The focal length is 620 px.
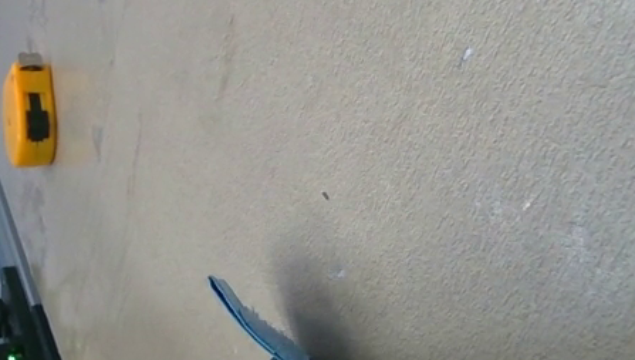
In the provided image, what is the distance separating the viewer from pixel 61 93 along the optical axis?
345mm

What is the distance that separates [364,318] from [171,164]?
0.111 metres

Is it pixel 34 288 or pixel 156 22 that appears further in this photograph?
pixel 34 288

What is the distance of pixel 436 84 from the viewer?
0.114 m

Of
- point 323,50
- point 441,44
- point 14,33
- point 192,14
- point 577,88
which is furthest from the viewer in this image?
point 14,33

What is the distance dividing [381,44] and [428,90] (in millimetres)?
16

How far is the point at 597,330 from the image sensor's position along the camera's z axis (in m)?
0.090

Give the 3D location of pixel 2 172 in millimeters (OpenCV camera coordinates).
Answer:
(-283, -6, 548)

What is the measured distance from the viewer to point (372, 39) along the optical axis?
0.418 ft

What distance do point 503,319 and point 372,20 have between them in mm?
64

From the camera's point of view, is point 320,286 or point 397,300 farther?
point 320,286

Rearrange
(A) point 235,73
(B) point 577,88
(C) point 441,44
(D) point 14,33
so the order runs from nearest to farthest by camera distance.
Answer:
(B) point 577,88 < (C) point 441,44 < (A) point 235,73 < (D) point 14,33

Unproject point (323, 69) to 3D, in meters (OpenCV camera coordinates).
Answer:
(0.001, -0.025, 0.142)

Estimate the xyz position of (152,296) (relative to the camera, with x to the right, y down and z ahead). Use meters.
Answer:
(-0.066, 0.047, 0.244)

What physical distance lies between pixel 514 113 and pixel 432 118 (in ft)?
0.060

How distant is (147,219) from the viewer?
24.4cm

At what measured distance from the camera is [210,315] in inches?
7.90

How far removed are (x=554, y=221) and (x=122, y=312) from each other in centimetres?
23.0

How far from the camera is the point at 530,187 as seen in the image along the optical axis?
0.098 m

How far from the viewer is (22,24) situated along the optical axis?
16.64 inches

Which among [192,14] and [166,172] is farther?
[166,172]

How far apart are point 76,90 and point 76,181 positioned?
0.049m

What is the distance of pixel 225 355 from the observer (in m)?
0.193
